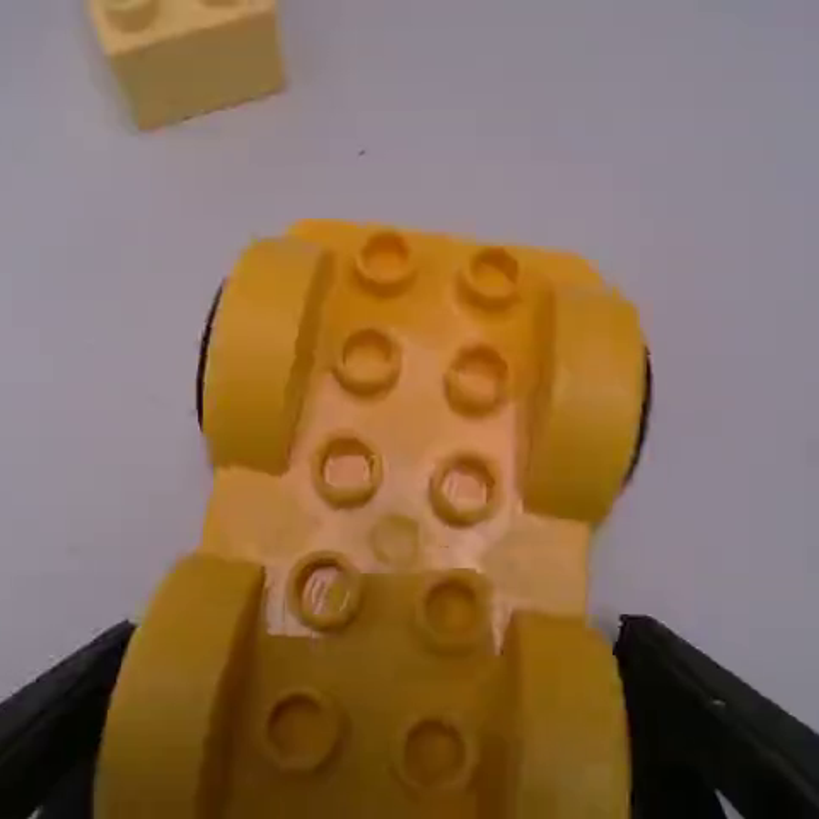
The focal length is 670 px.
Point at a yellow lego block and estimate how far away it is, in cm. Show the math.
Position in the image: (186, 58)
Endpoints: (111, 64), (280, 64)
Size in pixels = 280 - 111 = 169 px
Physical size ≈ 3.2 cm
Depth = focal length * physical size / size in pixels = 670 * 3.2 / 169 = 12.7 cm
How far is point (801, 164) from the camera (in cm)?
13.6
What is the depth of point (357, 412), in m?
0.088
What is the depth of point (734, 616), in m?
0.106
